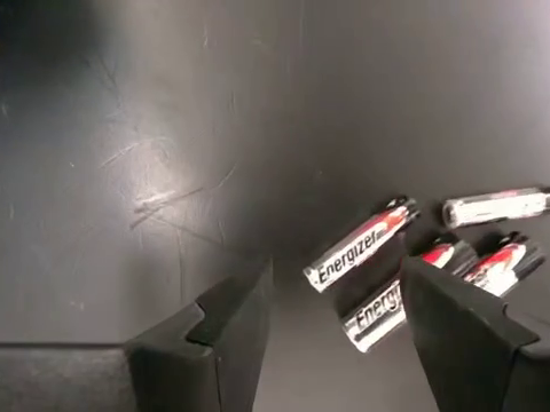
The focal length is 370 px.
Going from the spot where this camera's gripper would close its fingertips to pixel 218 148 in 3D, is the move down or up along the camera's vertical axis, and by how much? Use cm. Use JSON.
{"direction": "up", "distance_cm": 4.0}

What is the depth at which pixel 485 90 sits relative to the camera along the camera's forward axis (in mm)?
129

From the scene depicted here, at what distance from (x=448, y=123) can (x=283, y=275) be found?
80mm

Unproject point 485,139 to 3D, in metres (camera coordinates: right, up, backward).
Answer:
(0.076, 0.024, -0.129)

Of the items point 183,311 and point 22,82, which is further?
point 22,82

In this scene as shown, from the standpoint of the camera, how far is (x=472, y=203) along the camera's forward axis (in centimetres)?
12.1

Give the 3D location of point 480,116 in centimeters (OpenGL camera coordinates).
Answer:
(7.4, 3.3, -12.9)

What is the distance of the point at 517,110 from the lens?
12.9 cm

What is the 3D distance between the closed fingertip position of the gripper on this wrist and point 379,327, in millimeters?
30

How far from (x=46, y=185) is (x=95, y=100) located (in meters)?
0.032

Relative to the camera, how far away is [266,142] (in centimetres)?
12.7

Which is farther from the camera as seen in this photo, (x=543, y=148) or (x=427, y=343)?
(x=543, y=148)

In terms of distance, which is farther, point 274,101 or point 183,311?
point 274,101

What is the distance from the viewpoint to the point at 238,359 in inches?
2.78

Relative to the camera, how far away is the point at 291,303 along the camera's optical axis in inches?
5.07

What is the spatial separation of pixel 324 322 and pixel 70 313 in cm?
8.5

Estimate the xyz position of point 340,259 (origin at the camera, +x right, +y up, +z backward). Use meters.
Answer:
(0.022, -0.018, -0.124)

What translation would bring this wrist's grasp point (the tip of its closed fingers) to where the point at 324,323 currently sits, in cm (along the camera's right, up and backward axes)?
(-0.1, -2.1, -2.1)

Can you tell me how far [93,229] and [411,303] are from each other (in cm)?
10.1

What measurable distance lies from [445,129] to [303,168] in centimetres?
5.3

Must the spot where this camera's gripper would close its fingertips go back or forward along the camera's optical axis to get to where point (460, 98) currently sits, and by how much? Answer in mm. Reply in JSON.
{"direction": "forward", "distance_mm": 20}

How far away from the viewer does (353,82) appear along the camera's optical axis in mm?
127

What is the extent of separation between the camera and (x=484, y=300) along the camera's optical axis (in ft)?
0.239

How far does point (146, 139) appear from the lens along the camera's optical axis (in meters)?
0.124
